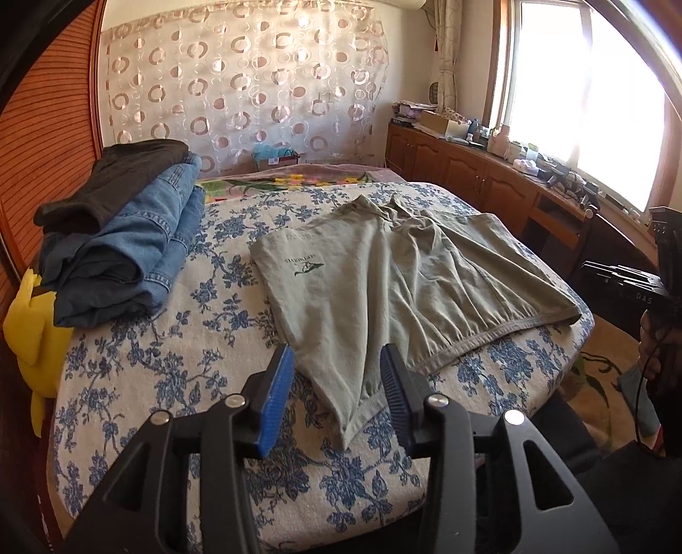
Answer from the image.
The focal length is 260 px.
The blue-flowered bed cover at (140, 367) or the grey-green pants at (382, 281): which one is farther away from the camera?
a) the blue-flowered bed cover b) the grey-green pants
b)
The surface at (177, 450) or the surface at (356, 208): which one is farther away from the camera?
a) the surface at (356, 208) b) the surface at (177, 450)
a)
The surface at (414, 168) or the surface at (500, 213): which one is farther away from the camera?
a) the surface at (414, 168) b) the surface at (500, 213)
a)
The surface at (296, 203) or the surface at (281, 154): which one is farther away from the camera?
a) the surface at (281, 154) b) the surface at (296, 203)
a)
please estimate depth for the surface at (251, 65)
a) 134.4cm b) 70.1cm c) 19.1cm d) 36.6cm
a)
How far is it from the surface at (251, 65) over to the grey-green pants at (382, 281)?
a) 204.3cm b) 479.1cm c) 312.8cm d) 733.7cm
a)
Based on this photo, what's the distance between the surface at (500, 213) and the blue-flowered bed cover at (140, 367)?
a) 289.2cm b) 163.3cm
b)
